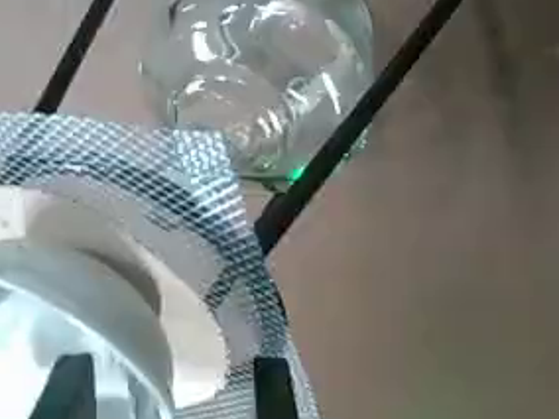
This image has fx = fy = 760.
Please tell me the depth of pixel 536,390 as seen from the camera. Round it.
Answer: 0.37 m
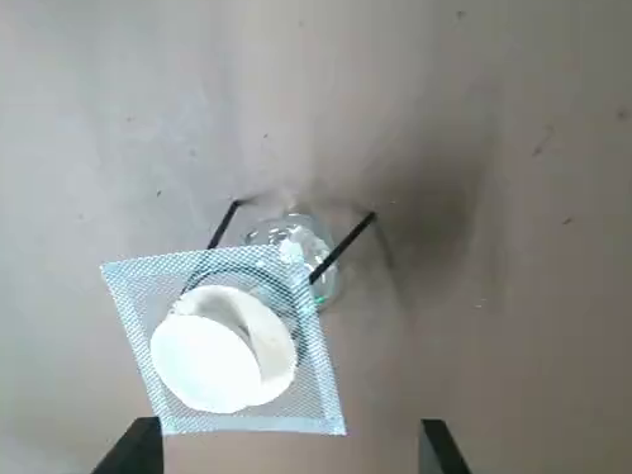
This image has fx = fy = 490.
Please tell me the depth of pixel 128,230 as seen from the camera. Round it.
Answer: 0.44 m
